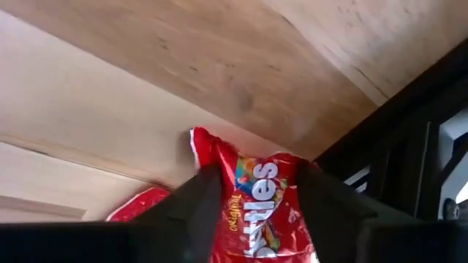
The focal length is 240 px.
> I need to line up with the red packet at (255, 197). How far sideways? I need it in inches. Leave out the unit. Positive means right.
-0.1
